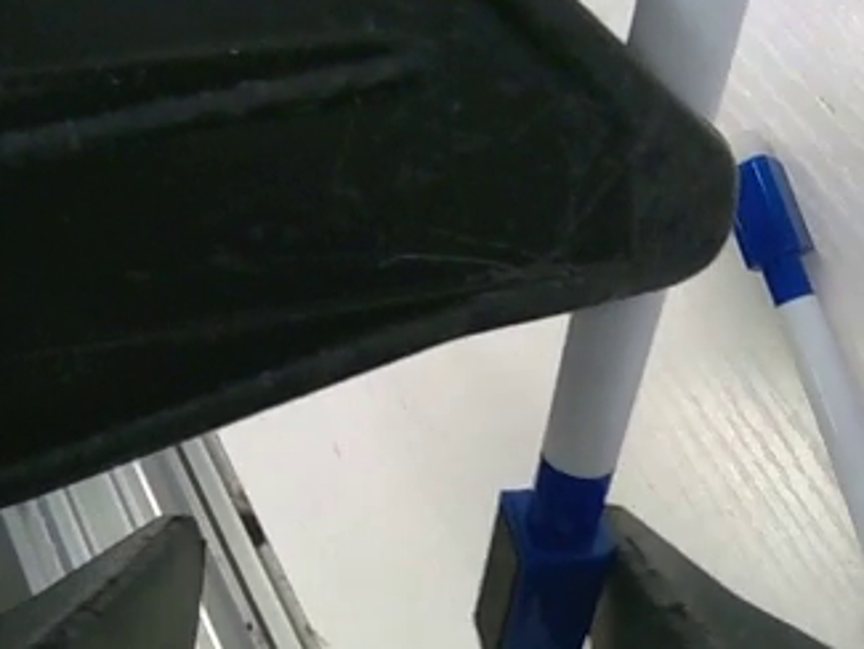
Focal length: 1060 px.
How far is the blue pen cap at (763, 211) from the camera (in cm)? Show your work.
Actual span ≈ 3.2 cm
Edge pixels: (744, 159), (795, 296)
Span in the image = √((795 - 744)² + (296 - 159)²) = 146 px
Distance = focal length · actual span / span in the image = 1060 · 3.2 / 146 = 23.2 cm
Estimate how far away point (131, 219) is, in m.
0.074
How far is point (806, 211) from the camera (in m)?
0.234
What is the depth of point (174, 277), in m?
0.077
